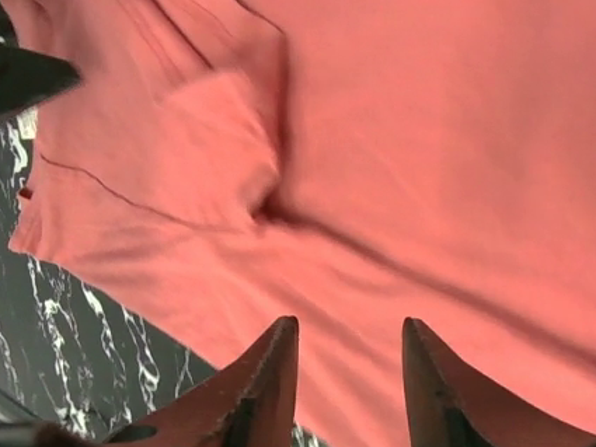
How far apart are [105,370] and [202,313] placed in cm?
17.0

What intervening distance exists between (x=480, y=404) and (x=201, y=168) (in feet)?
0.85

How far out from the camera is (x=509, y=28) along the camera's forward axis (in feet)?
0.64

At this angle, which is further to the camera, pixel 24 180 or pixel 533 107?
pixel 24 180

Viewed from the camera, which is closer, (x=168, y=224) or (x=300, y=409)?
(x=300, y=409)

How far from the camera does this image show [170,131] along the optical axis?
0.33 m

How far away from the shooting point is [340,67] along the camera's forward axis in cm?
24.7

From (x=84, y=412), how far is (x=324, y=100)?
40.8 centimetres

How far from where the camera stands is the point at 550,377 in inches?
8.13

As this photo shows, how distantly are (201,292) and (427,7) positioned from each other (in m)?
0.21

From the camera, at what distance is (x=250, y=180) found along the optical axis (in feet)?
0.97

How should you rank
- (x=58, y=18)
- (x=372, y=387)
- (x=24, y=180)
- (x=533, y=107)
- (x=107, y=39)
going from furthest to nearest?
(x=24, y=180)
(x=58, y=18)
(x=107, y=39)
(x=372, y=387)
(x=533, y=107)

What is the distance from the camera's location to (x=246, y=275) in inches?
12.31

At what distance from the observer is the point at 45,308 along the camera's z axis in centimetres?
51.8

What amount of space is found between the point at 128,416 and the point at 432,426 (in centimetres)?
42.2

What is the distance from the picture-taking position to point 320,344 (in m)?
0.29

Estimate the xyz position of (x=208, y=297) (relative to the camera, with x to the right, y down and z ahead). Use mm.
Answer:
(-54, 46, 342)

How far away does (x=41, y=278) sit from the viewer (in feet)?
1.66

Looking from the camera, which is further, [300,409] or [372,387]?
[300,409]

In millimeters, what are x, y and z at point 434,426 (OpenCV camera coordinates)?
(24, 36, 94)

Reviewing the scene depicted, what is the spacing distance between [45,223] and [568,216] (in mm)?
381

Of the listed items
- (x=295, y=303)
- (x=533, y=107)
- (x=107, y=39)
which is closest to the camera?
(x=533, y=107)

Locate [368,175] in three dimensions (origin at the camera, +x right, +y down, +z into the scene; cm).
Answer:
(3.2, -2.1, 24.9)
